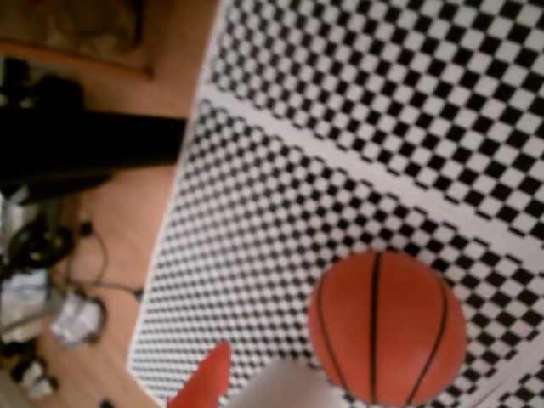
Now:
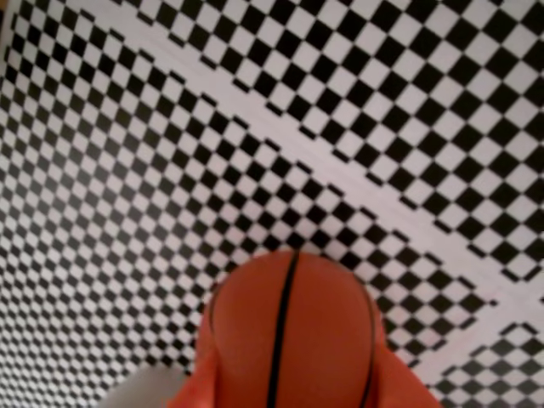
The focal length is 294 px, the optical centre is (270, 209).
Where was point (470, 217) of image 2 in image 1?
[539, 222]
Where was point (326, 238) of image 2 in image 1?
[417, 248]
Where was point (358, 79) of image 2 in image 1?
[427, 130]
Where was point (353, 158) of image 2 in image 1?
[431, 185]
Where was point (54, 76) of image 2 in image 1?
[217, 155]
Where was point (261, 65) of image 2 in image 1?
[353, 131]
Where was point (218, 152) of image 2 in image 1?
[327, 191]
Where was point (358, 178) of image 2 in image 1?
[437, 200]
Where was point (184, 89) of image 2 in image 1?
[301, 153]
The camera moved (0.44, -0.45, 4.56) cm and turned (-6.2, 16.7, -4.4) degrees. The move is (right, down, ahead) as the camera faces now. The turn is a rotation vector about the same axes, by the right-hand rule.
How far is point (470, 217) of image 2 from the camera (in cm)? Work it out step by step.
In image 1: (539, 222)
Lens distortion: small
Corrected for the turn = (539, 222) rotated by (6.2, -16.7, 4.4) degrees = (411, 204)
Parallax in x = 411 - 470 = -59 px
Pixels from centre = 411 - 270 = 141 px
Depth = (focal length · move right - pixels from centre · move ahead) / parallax = (294 · 0.44 - 141 · 4.56) / (-59) = (129.36 - 642.96) / (-59) = -513.6 / (-59) = 8.7 cm
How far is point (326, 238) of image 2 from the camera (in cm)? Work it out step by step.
In image 1: (417, 248)
Lens distortion: small
Corrected for the turn = (417, 248) rotated by (6.2, -16.7, 4.4) degrees = (318, 221)
Parallax in y = 221 - 238 = -17 px
Pixels from centre = 221 - 209 = 12 px
Depth = (focal length · move down - pixels from centre · move ahead) / parallax = (294 · (-0.45) - 12 · 4.56) / (-17) = (-132.3 - 54.72) / (-17) = -187.02 / (-17) = 11.0 cm
